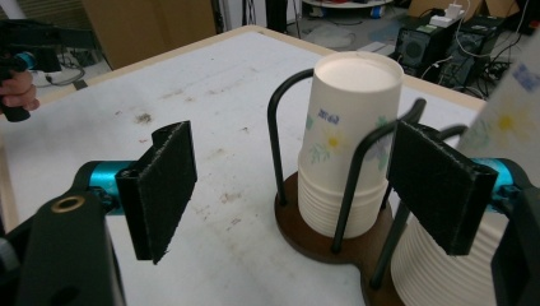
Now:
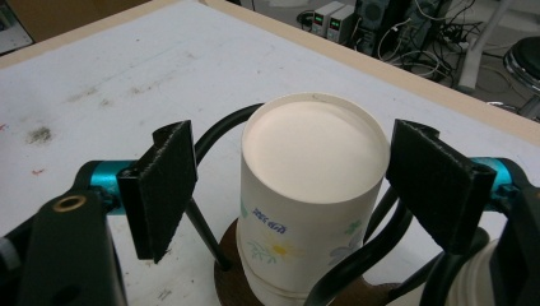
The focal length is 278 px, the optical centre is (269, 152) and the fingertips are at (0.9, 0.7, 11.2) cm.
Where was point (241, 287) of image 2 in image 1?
[295, 217]
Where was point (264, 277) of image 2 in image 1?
[316, 184]
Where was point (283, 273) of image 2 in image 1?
[333, 169]
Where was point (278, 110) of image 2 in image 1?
[334, 61]
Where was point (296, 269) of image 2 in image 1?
[342, 165]
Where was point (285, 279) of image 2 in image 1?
[333, 176]
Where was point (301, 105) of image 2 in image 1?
[348, 59]
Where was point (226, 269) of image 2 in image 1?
[284, 205]
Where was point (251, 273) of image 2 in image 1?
[307, 186]
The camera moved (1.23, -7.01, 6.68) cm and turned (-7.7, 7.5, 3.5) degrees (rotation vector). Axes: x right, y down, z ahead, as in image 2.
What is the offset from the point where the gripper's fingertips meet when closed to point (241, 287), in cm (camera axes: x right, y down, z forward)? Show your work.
Match in image 1: (295, 217)
Lens distortion: small
Corrected for the turn = (295, 217) rotated by (7.7, -7.5, -3.5) degrees = (261, 178)
Disparity in y = 178 - 287 = -109 px
Pixels from centre = 178 - 152 = 26 px
Depth = (focal length · move down - pixels from centre · move ahead) / disparity = (278 · (-7.01) - 26 · 6.68) / (-109) = (-1948.78 - 173.68) / (-109) = -2122.46 / (-109) = 19.5 cm
Right of the camera = (x - centre x) · depth / focal length = (241 - 269) · 19.5 / 278 = -2.0 cm
Down from the camera = (y - centre y) · depth / focal length = (287 - 152) · 19.5 / 278 = 9.5 cm
Offset = (right, down, depth) - fingertips = (-2.0, 9.5, 19.5) - (0.9, 0.7, 11.2) = (-2.9, 8.8, 8.3) cm
Between the fingers? no
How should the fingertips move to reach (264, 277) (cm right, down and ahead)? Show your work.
Match in image 1: (316, 184)
Lens distortion: small
Corrected for the turn = (316, 184) rotated by (7.7, -7.5, -3.5) degrees = (280, 145)
Disparity in y = 145 - 277 = -132 px
Pixels from centre = 145 - 152 = -7 px
Depth = (focal length · move down - pixels from centre · move ahead) / disparity = (278 · (-7.01) - (-7) · 6.68) / (-132) = (-1948.78 - (-46.76)) / (-132) = -1902.02 / (-132) = 14.4 cm
Right of the camera = (x - centre x) · depth / focal length = (264 - 269) · 14.4 / 278 = -0.3 cm
Down from the camera = (y - centre y) · depth / focal length = (277 - 152) · 14.4 / 278 = 6.5 cm
Offset = (right, down, depth) - fingertips = (-0.3, 6.5, 14.4) - (0.9, 0.7, 11.2) = (-1.2, 5.8, 3.2) cm
Between the fingers? no
